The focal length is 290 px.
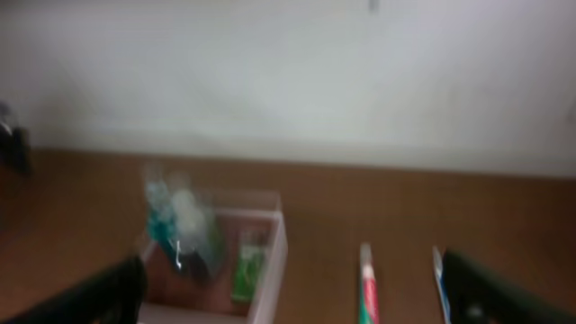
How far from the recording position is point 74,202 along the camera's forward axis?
2.206 ft

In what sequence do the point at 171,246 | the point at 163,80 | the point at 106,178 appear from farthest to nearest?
the point at 106,178
the point at 163,80
the point at 171,246

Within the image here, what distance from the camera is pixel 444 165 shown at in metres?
0.627

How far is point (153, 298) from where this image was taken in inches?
17.74

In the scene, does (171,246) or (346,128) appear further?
(346,128)

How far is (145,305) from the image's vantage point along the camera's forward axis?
1.443 feet

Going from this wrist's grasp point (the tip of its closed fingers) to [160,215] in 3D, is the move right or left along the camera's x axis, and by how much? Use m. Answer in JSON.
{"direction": "left", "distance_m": 0.181}

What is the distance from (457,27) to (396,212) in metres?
0.331

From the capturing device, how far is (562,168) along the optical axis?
56.9 cm

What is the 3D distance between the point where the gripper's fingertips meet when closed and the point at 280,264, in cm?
38.6

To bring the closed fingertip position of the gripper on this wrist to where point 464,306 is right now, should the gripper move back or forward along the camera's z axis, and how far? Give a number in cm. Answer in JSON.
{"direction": "back", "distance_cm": 2.2}

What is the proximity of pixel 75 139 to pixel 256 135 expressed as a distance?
1.919 ft

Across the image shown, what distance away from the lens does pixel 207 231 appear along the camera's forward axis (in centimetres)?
43.6

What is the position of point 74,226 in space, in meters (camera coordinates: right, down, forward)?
(-0.446, 0.138, 0.611)

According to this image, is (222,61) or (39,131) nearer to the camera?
(222,61)

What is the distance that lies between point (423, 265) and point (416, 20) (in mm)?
396

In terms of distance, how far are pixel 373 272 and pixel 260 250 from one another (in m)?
0.186

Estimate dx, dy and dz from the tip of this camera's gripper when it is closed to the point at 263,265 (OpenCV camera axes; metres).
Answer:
(-0.035, 0.130, 0.367)

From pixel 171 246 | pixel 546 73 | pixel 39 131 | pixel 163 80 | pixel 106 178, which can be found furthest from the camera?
pixel 39 131

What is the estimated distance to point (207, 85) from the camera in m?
0.643

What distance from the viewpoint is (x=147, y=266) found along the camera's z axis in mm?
433

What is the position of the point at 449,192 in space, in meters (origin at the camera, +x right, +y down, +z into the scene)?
(0.326, 0.062, 0.577)

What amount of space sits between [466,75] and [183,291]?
60.2 cm

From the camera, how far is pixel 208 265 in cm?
44.6

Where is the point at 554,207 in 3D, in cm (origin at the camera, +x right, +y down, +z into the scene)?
(48.7, 8.4, 52.3)

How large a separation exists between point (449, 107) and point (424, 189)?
6.57 inches
